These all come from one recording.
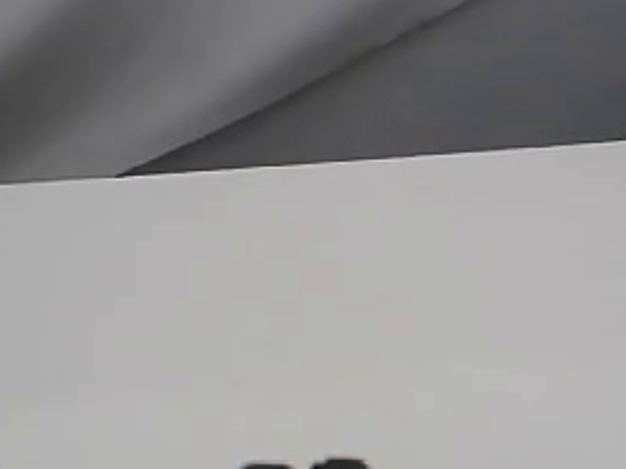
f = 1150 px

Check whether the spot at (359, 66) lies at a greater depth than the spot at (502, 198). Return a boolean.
true
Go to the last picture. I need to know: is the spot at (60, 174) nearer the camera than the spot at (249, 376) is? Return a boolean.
false
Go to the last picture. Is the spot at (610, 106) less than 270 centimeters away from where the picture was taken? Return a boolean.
true
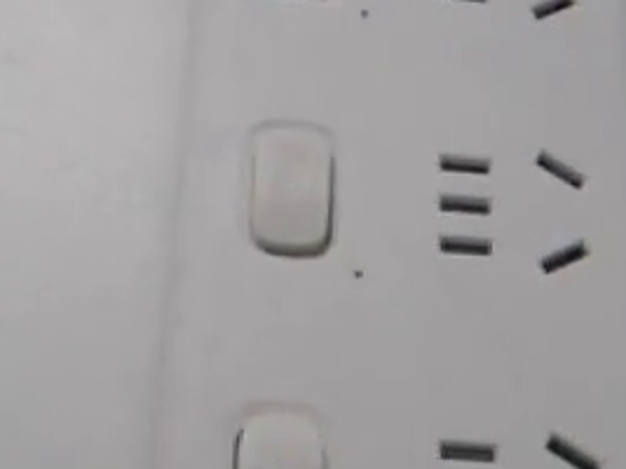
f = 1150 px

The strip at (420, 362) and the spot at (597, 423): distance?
about 2.5 centimeters
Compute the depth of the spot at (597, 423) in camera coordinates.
about 15.4 centimeters
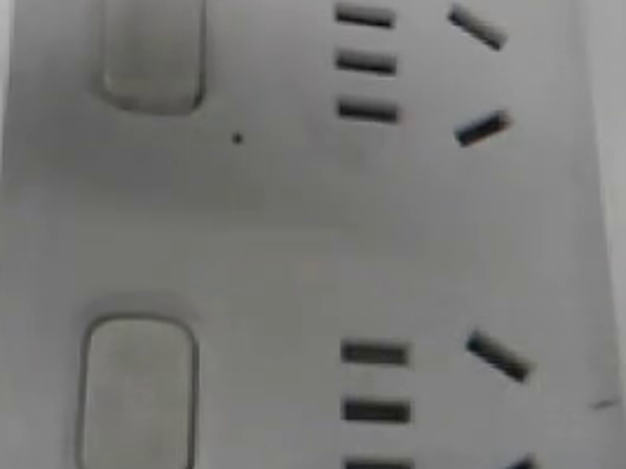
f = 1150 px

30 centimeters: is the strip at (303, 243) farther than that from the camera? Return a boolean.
false
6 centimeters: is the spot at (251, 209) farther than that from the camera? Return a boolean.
true
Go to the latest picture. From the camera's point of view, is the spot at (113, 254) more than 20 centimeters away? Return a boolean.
false
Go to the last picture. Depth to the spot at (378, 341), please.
about 12.3 centimeters
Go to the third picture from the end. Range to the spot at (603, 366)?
about 52.1 centimeters
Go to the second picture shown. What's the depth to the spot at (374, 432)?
about 15.0 centimeters
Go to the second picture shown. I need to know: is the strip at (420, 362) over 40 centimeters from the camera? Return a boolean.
false
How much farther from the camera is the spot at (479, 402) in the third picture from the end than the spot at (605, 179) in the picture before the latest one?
32.8 centimeters
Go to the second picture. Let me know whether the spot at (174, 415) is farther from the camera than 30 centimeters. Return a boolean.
false
